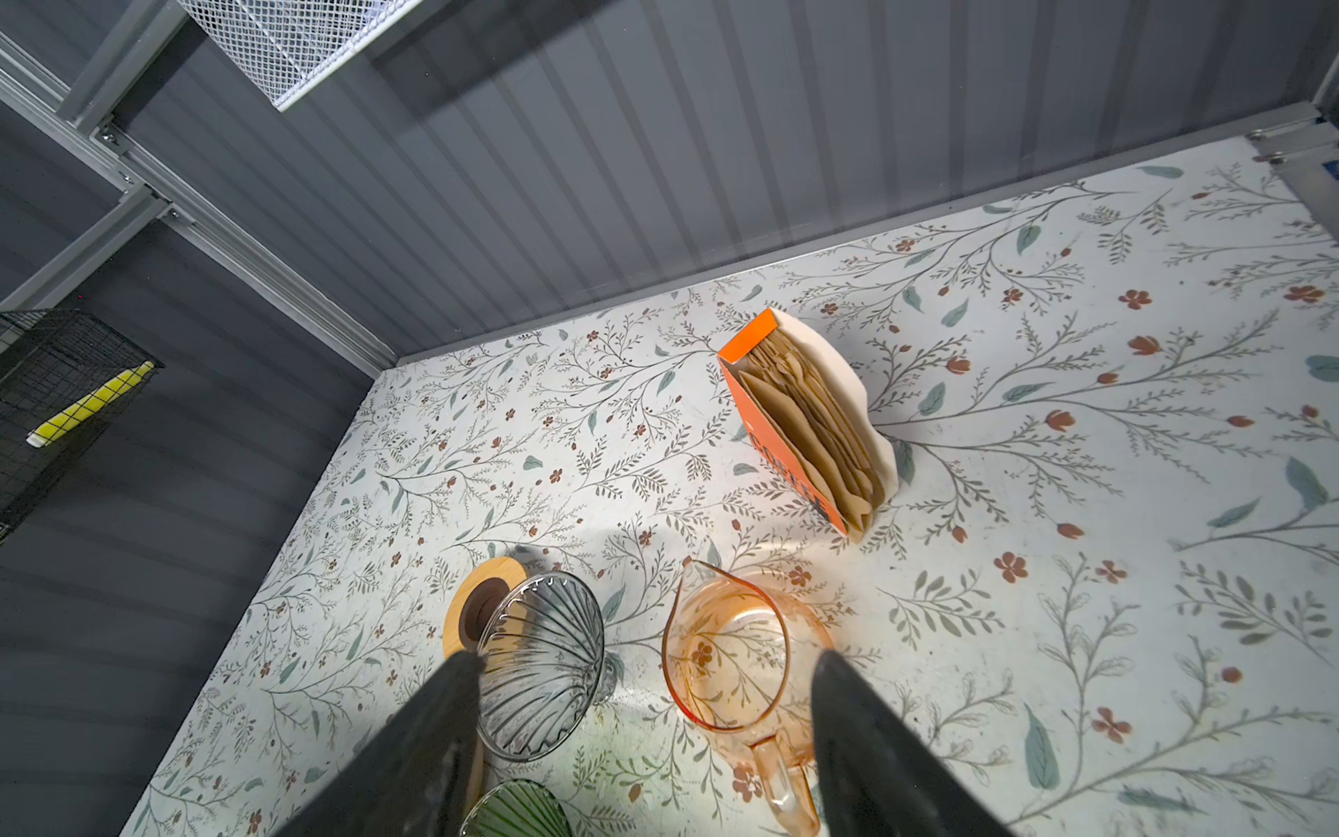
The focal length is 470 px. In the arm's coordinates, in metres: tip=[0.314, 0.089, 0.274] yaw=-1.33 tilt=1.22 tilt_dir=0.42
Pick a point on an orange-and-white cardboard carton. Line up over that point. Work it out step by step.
Orange-and-white cardboard carton: at (839, 376)
Going straight down, the gripper lands at: (842, 780)
Offset right in the picture ≈ 0.066 m
Offset up in the picture ≈ 0.201 m
Picture right, in the arm's axes = (cos(yaw), sin(yaw)) = (cos(-1.33), sin(-1.33)) = (0.238, -0.971)
Picture up, in the arm's axes = (-sin(yaw), cos(yaw)) = (0.971, 0.238)
Move = offset right * picture right + offset up * picture up = 0.066 * (0.238, -0.971) + 0.201 * (0.971, 0.238) = (0.211, -0.016) m
Target = tip + move = (0.314, 0.089) + (0.211, -0.016) = (0.525, 0.073) m
Length of the move = sqrt(0.211^2 + (-0.016)^2) = 0.212 m
Lined up before the move (within 0.02 m)? 0.212 >= 0.02, so no
